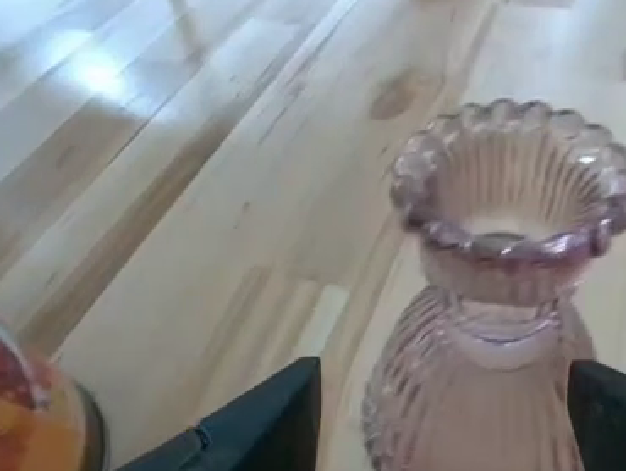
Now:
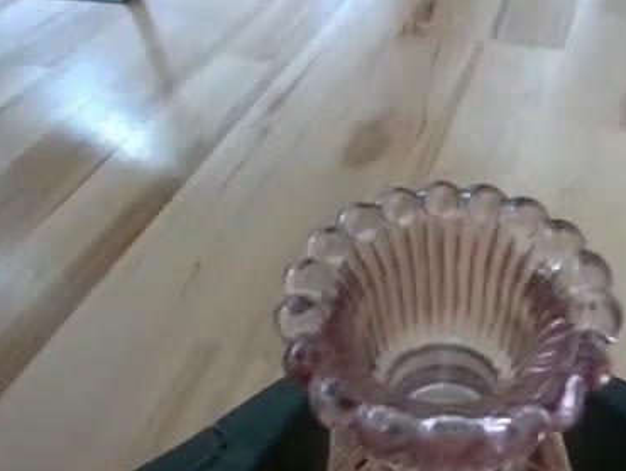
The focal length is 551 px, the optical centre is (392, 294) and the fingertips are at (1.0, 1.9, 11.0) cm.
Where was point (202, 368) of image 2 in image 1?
[258, 286]
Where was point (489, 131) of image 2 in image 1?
[504, 84]
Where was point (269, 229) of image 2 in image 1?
[308, 174]
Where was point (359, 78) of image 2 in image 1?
[382, 39]
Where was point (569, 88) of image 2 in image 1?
[577, 45]
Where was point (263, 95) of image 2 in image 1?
[293, 55]
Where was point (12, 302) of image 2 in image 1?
[86, 238]
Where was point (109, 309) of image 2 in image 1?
[170, 243]
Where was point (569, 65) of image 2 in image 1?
[577, 23]
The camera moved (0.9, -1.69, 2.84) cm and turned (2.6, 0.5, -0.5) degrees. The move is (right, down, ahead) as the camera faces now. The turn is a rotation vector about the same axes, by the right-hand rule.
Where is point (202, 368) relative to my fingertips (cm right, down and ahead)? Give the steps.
In image 1: (258, 286)
Lens distortion: small
With the camera's turn undone = (258, 286) rotated by (-2.6, -0.5, 0.5) degrees = (253, 310)
Disparity in y = 310 - 368 = -58 px
Pixels from centre = 310 - 294 = 16 px
Depth = (focal length · move down - pixels from centre · move ahead) / disparity = (551 · (-1.69) - 16 · 2.84) / (-58) = (-931.19 - 45.44) / (-58) = -976.63 / (-58) = 16.8 cm
Right of the camera = (x - centre x) · depth / focal length = (202 - 392) · 16.8 / 551 = -5.8 cm
Down from the camera = (y - centre y) · depth / focal length = (368 - 294) · 16.8 / 551 = 2.3 cm
From the fingertips = (right, down, depth) - fingertips = (-5.8, 2.3, 16.8) - (1.0, 1.9, 11.0) = (-6.8, 0.4, 5.8) cm
Between the fingers? no
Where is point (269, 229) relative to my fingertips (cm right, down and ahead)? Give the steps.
In image 1: (308, 174)
Lens distortion: small
With the camera's turn undone = (308, 174) rotated by (-2.6, -0.5, 0.5) degrees = (305, 199)
Disparity in x = 305 - 269 = 36 px
Pixels from centre = 305 - 392 = -87 px
Depth = (focal length · move right - pixels from centre · move ahead) / disparity = (551 · 0.9 - (-87) · 2.84) / 36 = (495.9 - (-247.08)) / 36 = 742.98 / 36 = 20.6 cm
Right of the camera = (x - centre x) · depth / focal length = (269 - 392) · 20.6 / 551 = -4.6 cm
Down from the camera = (y - centre y) · depth / focal length = (229 - 294) · 20.6 / 551 = -2.4 cm
From the fingertips = (right, down, depth) - fingertips = (-4.6, -2.4, 20.6) - (1.0, 1.9, 11.0) = (-5.6, -4.3, 9.6) cm
Between the fingers? no
